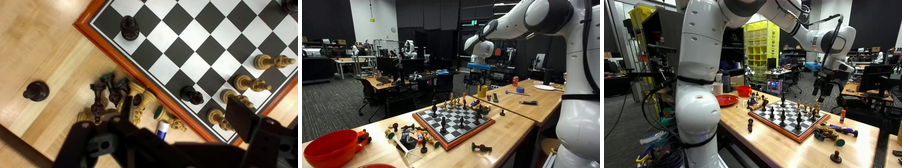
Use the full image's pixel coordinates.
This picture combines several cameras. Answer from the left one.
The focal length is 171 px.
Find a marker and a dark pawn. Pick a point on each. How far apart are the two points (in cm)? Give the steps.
Marker: pixel (162, 131), depth ~ 31.1 cm
Dark pawn: pixel (38, 91), depth ~ 29.3 cm
Difference across the image ~ 22.6 cm
Depth difference = 31.1 - 29.3 = 1.8 cm
Total distance = sqrt(difference across the image**2 + depth difference**2) = sqrt(22.6**2 + 1.8**2) = 22.7 cm
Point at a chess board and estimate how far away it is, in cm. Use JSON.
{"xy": [194, 63], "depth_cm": 29.9}
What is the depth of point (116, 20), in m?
0.28
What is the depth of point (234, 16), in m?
0.29
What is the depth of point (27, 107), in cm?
30.9
